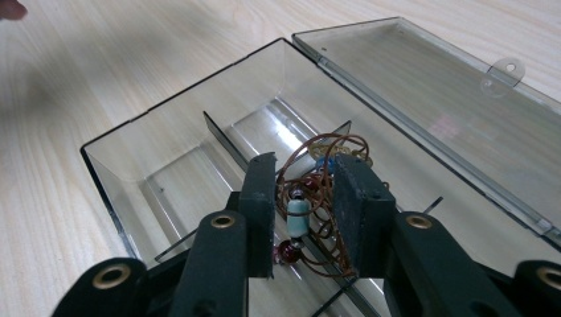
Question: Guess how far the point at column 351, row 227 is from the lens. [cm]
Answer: About 8.1 centimeters

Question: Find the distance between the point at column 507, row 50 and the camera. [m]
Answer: About 0.216 meters

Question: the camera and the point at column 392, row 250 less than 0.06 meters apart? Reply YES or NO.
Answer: NO

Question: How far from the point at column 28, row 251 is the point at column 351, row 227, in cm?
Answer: About 17.8 centimeters

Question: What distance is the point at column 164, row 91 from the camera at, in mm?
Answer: About 214 millimeters

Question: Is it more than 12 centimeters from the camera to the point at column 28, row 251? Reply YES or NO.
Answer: YES

